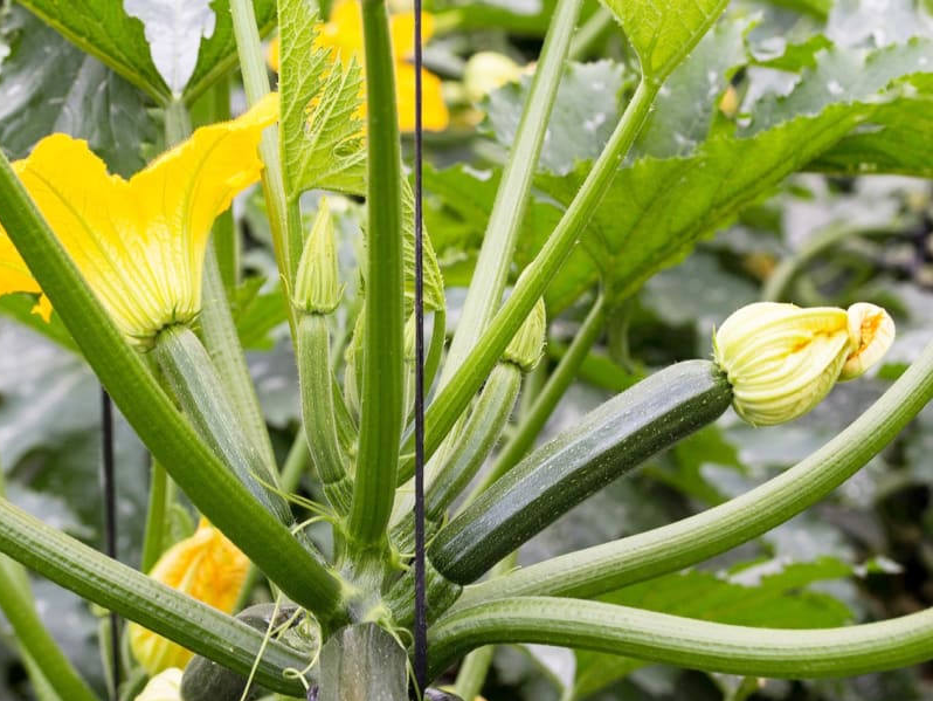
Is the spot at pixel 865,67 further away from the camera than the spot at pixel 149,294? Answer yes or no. yes
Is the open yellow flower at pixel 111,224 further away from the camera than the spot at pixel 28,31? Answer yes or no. no
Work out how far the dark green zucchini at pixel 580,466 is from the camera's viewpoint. Looks like 821 mm.
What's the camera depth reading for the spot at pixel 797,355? I'd say 796 mm.
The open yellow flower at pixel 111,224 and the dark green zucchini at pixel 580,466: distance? My estimate is 223 mm.
